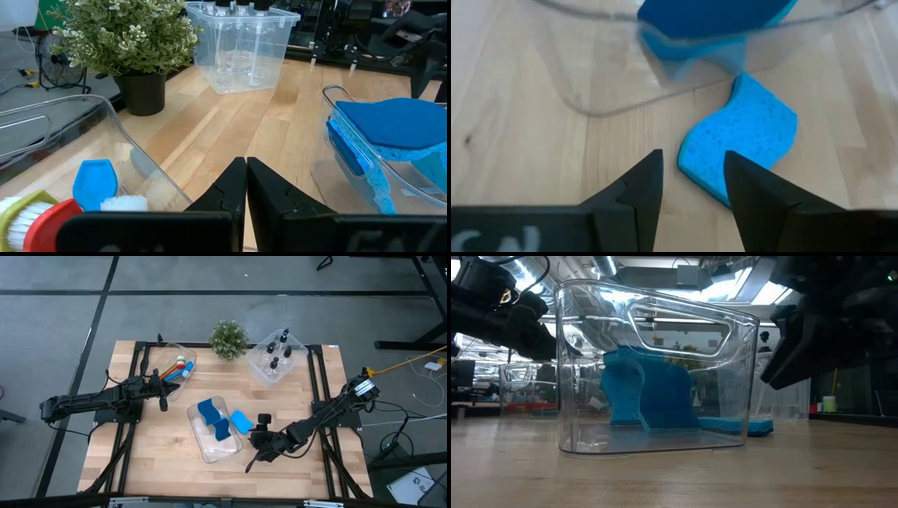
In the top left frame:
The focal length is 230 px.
For alignment with the sponges at (391, 129), the direction of travel is right.
The plant at (129, 38) is located 24 centimetres from the end effector's fingertips.
Only counting the approach direction, the sponges at (391, 129) is forward of the fingertip plane by 7 centimetres.
